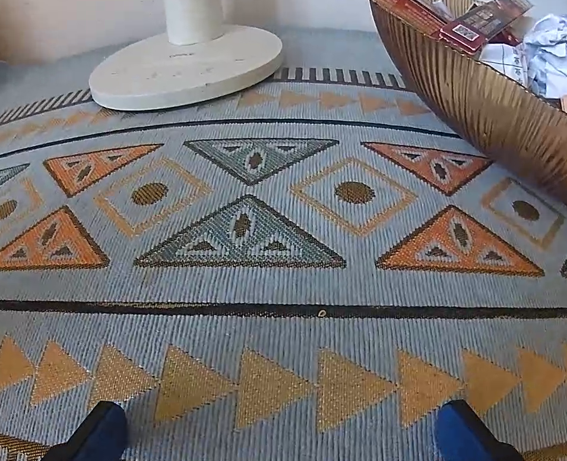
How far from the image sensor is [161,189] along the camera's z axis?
175mm

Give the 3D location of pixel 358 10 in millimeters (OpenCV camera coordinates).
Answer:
(74, -227, 319)

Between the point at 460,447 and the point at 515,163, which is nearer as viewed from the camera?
the point at 460,447

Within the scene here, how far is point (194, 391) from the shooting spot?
108 mm

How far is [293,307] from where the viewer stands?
0.427ft

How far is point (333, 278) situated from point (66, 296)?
111 mm

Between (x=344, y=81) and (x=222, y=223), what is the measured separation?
0.163 metres

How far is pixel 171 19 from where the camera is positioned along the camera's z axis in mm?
264

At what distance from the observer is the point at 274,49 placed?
10.19 inches

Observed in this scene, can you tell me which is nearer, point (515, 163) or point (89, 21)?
point (515, 163)

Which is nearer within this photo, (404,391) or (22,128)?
(404,391)

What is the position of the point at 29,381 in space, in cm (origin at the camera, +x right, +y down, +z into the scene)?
(-9.8, 5.3, 10.7)

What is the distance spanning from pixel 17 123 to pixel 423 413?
1.150 ft

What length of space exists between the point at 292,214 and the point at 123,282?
7.7 centimetres

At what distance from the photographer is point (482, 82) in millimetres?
135

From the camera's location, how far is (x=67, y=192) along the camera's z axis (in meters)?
0.178

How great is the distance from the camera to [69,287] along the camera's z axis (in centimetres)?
13.6
